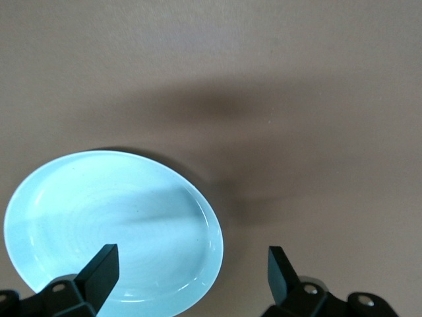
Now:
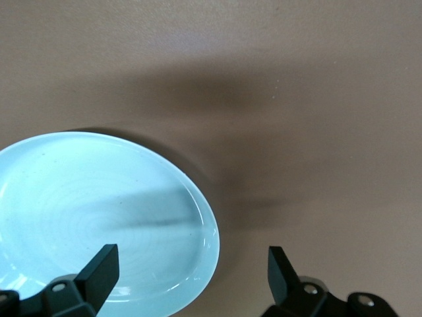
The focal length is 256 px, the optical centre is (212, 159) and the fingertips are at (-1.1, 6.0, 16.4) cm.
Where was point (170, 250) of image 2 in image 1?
[179, 254]
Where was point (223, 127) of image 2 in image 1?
[225, 139]
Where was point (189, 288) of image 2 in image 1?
[196, 290]
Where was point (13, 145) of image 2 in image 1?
[49, 163]
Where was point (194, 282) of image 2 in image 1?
[201, 284]
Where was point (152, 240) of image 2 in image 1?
[163, 244]
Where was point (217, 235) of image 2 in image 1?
[221, 238]
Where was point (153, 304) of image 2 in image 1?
[164, 304]
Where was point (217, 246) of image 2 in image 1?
[221, 247]
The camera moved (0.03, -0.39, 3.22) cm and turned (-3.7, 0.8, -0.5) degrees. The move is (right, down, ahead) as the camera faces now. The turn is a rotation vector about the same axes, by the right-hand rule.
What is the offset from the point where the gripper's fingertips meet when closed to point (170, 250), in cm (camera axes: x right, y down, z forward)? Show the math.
Match in image 1: (179, 254)
Lens distortion: small
With the camera's turn undone = (179, 254) rotated by (3.7, -0.8, 0.5) degrees = (175, 235)
Shift in y = 235 - 250 = -15 px
Pixels from centre = 235 - 159 = 76 px
Depth = (focal length × move down - pixels from centre × move ahead) / shift = (256 × (-0.39) - 76 × 3.22) / (-15) = (-99.84 - 244.72) / (-15) = -344.56 / (-15) = 23.0 cm
Right of the camera = (x - centre x) × depth / focal length = (170 - 212) × 23.0 / 256 = -3.8 cm
Down from the camera = (y - centre y) × depth / focal length = (250 - 159) × 23.0 / 256 = 8.2 cm
From the fingertips = (right, down, depth) - fingertips = (-3.8, 8.2, 23.0) - (-1.1, 6.0, 16.4) = (-2.7, 2.2, 6.6) cm
Would the fingertips close on that exact spot? no
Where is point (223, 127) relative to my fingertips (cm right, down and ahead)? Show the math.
Match in image 1: (225, 139)
Lens distortion: small
With the camera's turn undone = (225, 139) rotated by (3.7, -0.8, 0.5) degrees = (222, 122)
Shift in y = 122 - 127 = -5 px, too small to triangulate
Estimated depth ≈ 18.2 cm
Right of the camera = (x - centre x) × depth / focal length = (223 - 212) × 18.2 / 256 = 0.8 cm
Down from the camera = (y - centre y) × depth / focal length = (127 - 159) × 18.2 / 256 = -2.3 cm
From the fingertips = (right, down, depth) - fingertips = (0.8, -2.3, 18.2) - (-1.1, 6.0, 16.4) = (1.9, -8.3, 1.8) cm
Would the fingertips close on that exact spot? no
